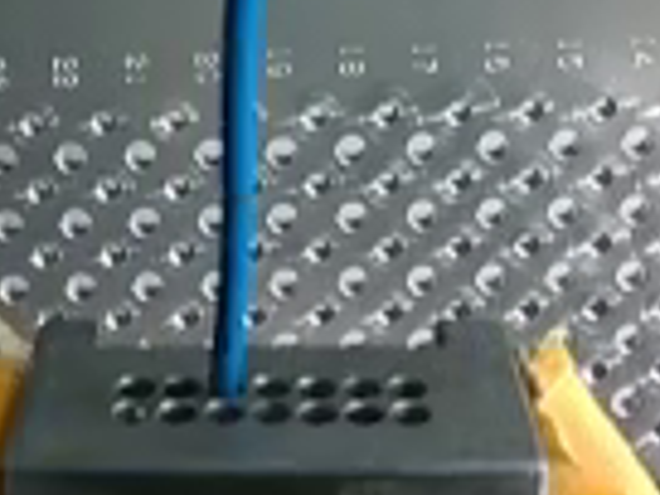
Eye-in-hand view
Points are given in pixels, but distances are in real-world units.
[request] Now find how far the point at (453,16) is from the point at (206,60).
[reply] About 69 mm
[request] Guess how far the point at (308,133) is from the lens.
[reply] About 410 mm
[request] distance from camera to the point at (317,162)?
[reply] About 413 mm
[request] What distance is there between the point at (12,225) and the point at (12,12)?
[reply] About 64 mm
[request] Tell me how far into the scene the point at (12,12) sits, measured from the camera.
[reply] About 396 mm
